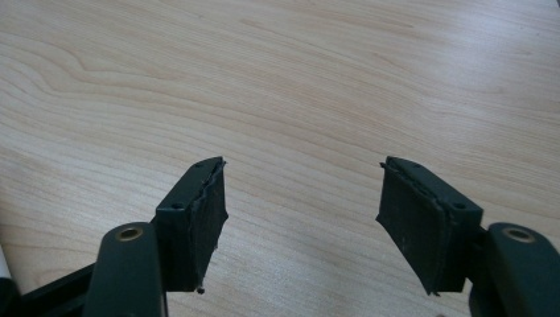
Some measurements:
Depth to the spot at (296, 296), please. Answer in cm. 12.4 cm
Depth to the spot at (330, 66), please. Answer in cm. 21.7 cm
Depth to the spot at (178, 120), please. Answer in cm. 17.9 cm
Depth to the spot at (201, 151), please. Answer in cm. 16.6 cm
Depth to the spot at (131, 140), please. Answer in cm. 16.8 cm
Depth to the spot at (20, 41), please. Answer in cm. 21.7 cm
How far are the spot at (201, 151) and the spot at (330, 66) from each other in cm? 11.8 cm
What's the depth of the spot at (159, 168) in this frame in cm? 15.8 cm
